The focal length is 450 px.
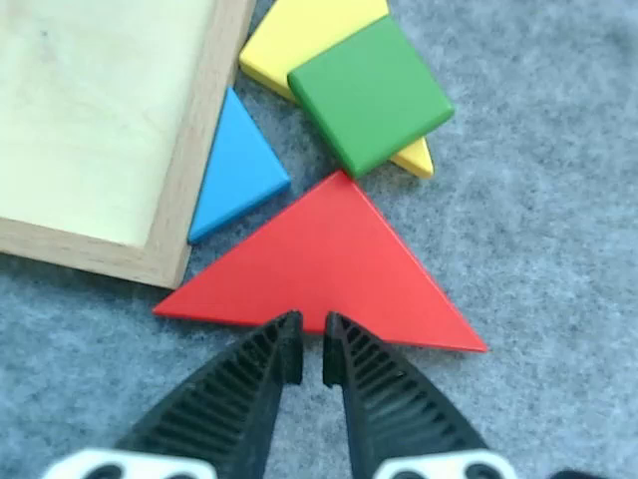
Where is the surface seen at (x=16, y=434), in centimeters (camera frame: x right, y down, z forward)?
(-8.5, 5.3, 12.1)

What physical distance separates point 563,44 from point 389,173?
0.239 ft

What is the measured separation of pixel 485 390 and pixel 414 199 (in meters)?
0.06

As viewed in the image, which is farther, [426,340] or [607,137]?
[607,137]

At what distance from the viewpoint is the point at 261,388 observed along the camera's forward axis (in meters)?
0.09

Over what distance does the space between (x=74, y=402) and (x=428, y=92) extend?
0.13 m

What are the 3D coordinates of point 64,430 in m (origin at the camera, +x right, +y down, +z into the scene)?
(-0.072, 0.052, 0.122)

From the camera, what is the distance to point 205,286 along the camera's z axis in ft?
0.40

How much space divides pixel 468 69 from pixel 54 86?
0.413 ft

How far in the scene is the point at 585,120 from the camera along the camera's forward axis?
0.14m

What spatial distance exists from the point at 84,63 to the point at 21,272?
2.50 inches

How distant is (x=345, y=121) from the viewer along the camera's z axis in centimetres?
12.1

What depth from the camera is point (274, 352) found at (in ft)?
0.32

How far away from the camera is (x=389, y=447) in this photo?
8.0cm

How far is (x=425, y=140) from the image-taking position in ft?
0.44

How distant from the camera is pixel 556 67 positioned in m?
0.15

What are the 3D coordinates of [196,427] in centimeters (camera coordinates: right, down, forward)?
(-2.4, 3.4, 8.1)

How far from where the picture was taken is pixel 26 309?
12.6 centimetres

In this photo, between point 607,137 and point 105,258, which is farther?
point 607,137

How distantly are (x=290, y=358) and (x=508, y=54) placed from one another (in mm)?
117

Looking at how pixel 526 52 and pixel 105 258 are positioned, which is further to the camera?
pixel 526 52
